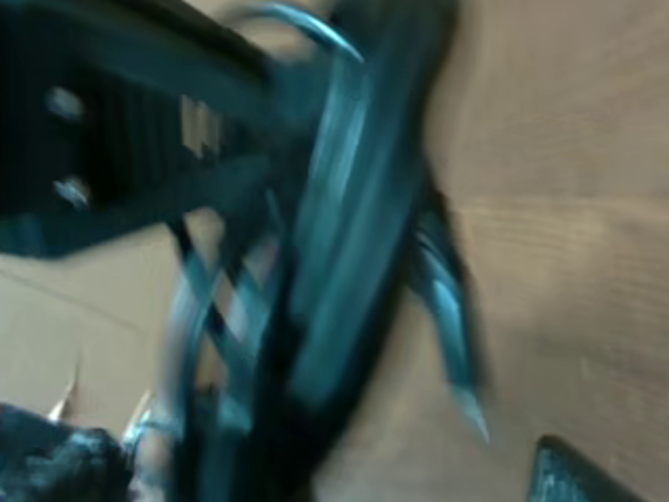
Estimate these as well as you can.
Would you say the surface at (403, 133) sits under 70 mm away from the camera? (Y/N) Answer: N.
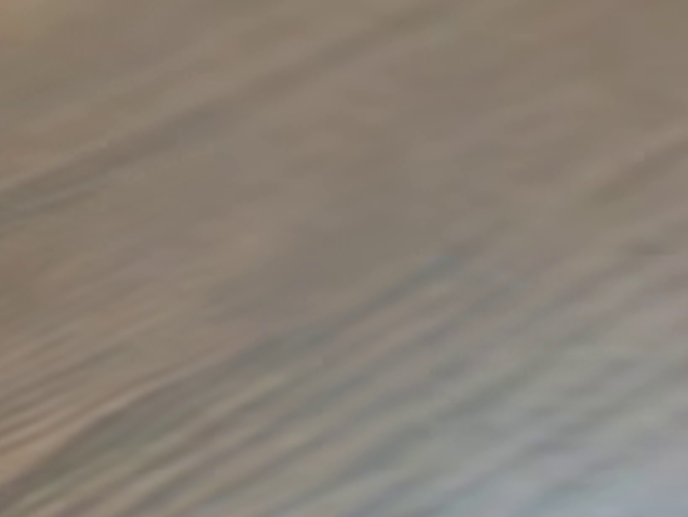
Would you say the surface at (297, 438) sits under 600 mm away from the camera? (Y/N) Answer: Y.
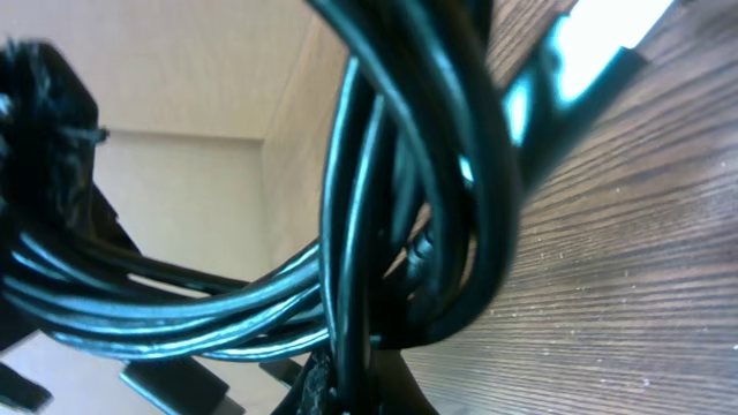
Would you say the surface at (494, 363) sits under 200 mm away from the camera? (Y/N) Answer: N.
